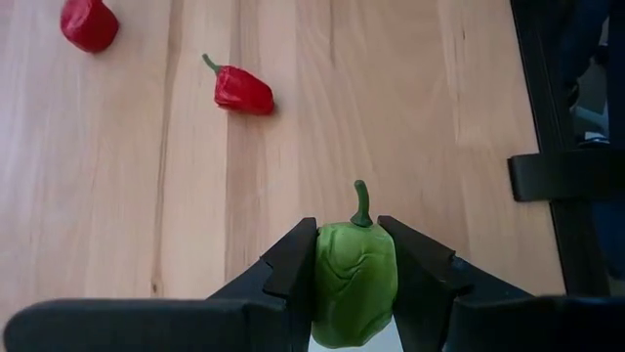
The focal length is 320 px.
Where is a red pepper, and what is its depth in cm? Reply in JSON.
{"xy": [244, 96], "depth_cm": 18.9}
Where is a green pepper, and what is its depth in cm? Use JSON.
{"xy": [354, 264], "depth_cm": 8.1}
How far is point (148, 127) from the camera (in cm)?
21.6
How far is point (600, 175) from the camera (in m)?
0.17
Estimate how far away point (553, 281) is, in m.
0.17
